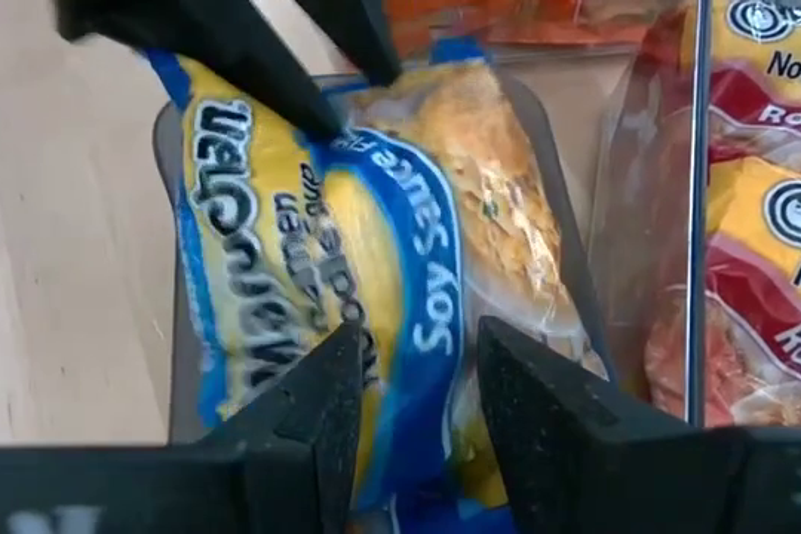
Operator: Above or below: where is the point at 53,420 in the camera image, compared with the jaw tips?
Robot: below
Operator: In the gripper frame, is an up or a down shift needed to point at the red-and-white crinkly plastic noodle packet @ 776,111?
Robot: up
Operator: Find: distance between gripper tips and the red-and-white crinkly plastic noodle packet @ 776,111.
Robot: 0.184 m
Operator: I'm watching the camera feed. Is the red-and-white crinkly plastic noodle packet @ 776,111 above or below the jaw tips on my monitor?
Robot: above
